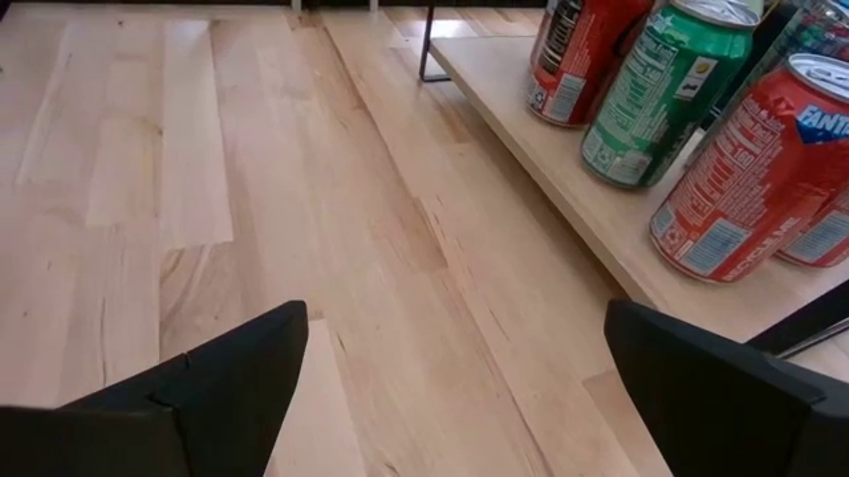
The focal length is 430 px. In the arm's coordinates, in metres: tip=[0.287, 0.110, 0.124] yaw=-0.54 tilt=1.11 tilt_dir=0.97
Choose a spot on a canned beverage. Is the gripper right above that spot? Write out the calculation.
Canned beverage: pixel (817, 249)
Where the gripper would land: (407, 471)
Gap right in the image ≈ 0.260 m
Gap up in the image ≈ 0.124 m
Image right, in the arm's axes = (cos(yaw), sin(yaw)) = (cos(-0.54), sin(-0.54)) = (0.858, -0.514)
Image up, in the arm's axes = (-sin(yaw), cos(yaw)) = (0.514, 0.858)
Move = gap right × image right + gap up × image up = 0.260 × (0.858, -0.514) + 0.124 × (0.514, 0.858) = (0.287, -0.027) m
Goal = tip + move = (0.287, 0.110) + (0.287, -0.027) = (0.574, 0.083) m
Distance to move = √(0.287² + (-0.027)²) = 0.288 m
Lined up (within 0.02 m)? 0.288 ≥ 0.02, so no
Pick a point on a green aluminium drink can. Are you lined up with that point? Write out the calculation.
Green aluminium drink can: pixel (687, 54)
Where the gripper would land: (407, 471)
Gap right in the image ≈ 0.144 m
Gap up in the image ≈ 0.186 m
Image right, in the arm's axes = (cos(yaw), sin(yaw)) = (cos(-0.54), sin(-0.54)) = (0.858, -0.514)
Image up, in the arm's axes = (-sin(yaw), cos(yaw)) = (0.514, 0.858)
Move = gap right × image right + gap up × image up = 0.144 × (0.858, -0.514) + 0.186 × (0.514, 0.858) = (0.219, 0.086) m
Goal = tip + move = (0.287, 0.110) + (0.219, 0.086) = (0.506, 0.196) m
Distance to move = √(0.219² + 0.086²) = 0.235 m
Lined up (within 0.02 m)? 0.235 ≥ 0.02, so no
